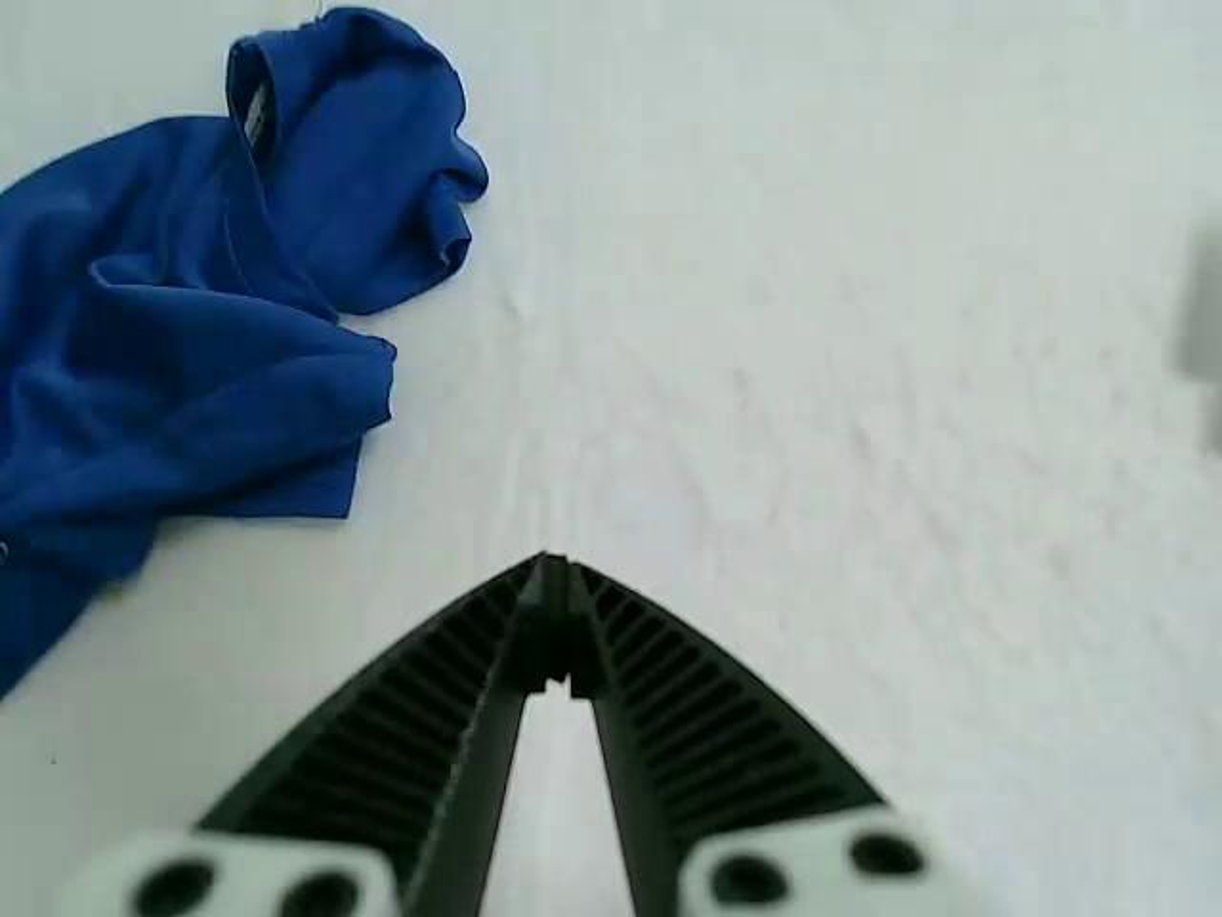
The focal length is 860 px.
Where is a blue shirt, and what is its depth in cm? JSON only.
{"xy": [193, 344], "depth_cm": 27.7}
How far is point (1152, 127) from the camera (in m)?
0.283
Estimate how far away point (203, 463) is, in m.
0.277
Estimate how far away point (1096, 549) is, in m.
0.265
